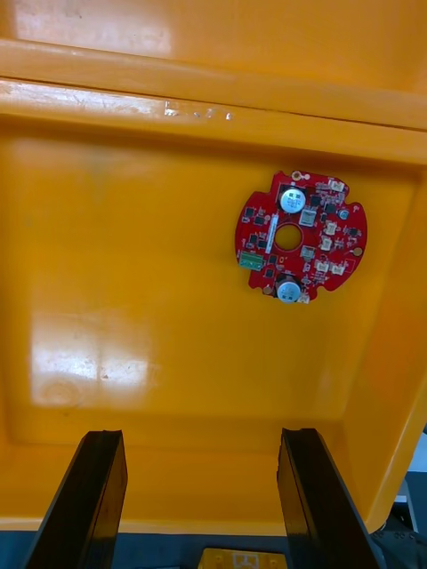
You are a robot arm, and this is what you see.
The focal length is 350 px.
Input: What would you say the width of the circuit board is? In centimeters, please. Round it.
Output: 9 centimeters.
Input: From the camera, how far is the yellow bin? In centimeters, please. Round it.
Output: 23 centimeters.
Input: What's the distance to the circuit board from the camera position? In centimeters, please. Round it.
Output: 24 centimeters.
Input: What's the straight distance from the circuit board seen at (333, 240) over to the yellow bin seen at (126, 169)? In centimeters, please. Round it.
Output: 15 centimeters.
